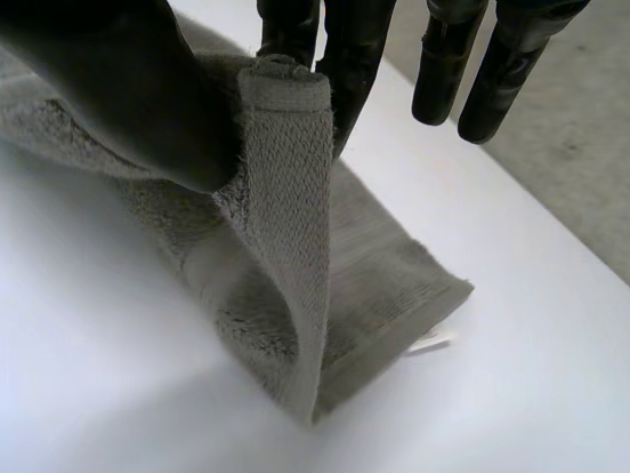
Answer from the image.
Estimate depth: pixel <115, 337>. Measure in cm. Reply in plain English.
Answer: Approximately 23.1cm.
Estimate how far from the lens pixel <187, 414> is. Measure in cm. Reply in plain English.
Answer: 22.1cm or so.
How far do you reckon pixel <187, 414> is from pixel <277, 410>? Measure in cm. Reply in plain English.
Answer: About 4.9cm.
How far from pixel <552, 280> is pixel <547, 333>? Measure in cm. Reply in plain English.
Answer: roughly 9.4cm
I want to know how far pixel <547, 333> is from the camera. Measure in cm. Reply in plain English.
Answer: About 41.0cm.
Which one's further back, pixel <104, 187> or pixel <277, 410>? Reply in plain English.
Answer: Pixel <104, 187> sits farther back.
